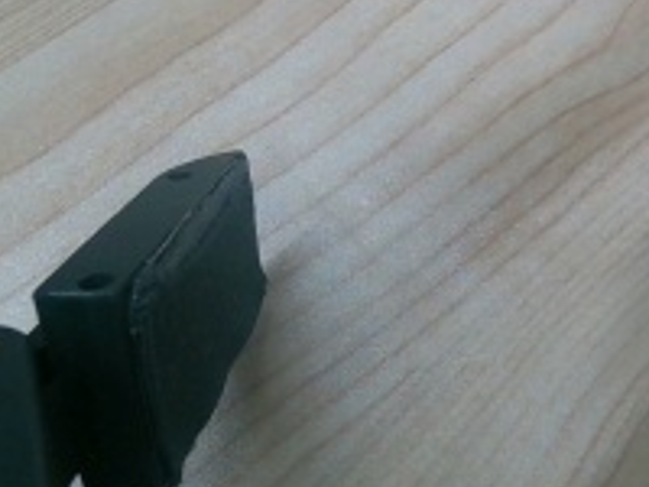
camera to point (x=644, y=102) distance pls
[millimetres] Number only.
114

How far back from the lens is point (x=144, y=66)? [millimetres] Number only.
132

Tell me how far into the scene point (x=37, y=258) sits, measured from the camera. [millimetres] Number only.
120

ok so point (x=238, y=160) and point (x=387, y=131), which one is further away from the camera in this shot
point (x=387, y=131)

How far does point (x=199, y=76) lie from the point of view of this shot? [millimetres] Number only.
129

